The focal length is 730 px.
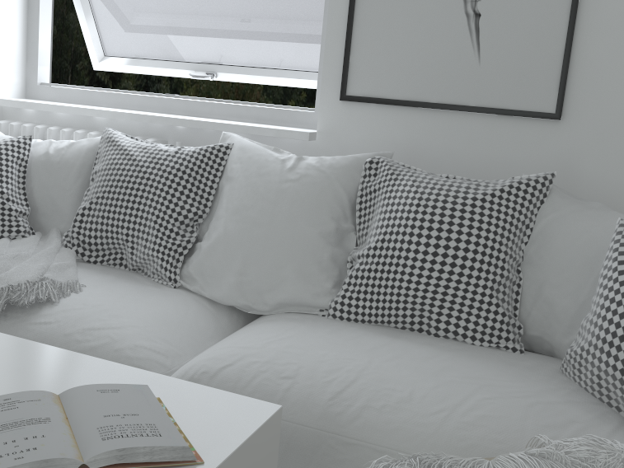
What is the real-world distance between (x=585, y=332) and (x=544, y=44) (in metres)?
1.01

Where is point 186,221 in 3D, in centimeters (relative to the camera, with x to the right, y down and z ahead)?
(-38, -4, 223)

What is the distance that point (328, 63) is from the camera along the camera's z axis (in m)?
2.53

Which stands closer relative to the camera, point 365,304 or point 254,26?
point 365,304

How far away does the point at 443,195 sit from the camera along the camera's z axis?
197cm

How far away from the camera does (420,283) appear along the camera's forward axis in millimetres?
1880

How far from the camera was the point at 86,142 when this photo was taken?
2.53 meters

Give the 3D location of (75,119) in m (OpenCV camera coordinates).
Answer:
(-0.96, -0.46, 2.93)

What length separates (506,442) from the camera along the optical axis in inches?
57.5

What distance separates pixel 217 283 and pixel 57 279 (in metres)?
0.45

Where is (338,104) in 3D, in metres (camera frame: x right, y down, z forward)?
(0.09, -0.45, 2.53)

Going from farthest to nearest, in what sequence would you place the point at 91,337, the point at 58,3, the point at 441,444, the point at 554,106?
the point at 58,3, the point at 554,106, the point at 91,337, the point at 441,444

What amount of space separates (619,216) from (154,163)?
4.44 feet

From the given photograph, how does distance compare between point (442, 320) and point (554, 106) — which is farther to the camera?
point (554, 106)

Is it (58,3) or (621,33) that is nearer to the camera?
(621,33)

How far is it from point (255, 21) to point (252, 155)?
1016 millimetres

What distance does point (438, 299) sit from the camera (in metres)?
1.87

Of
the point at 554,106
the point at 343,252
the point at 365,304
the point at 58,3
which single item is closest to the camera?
the point at 365,304

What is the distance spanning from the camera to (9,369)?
1.31 metres

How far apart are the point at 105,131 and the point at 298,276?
3.15 ft

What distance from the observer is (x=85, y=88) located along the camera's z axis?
308cm

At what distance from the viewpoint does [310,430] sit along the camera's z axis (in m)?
1.55

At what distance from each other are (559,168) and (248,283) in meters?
1.04
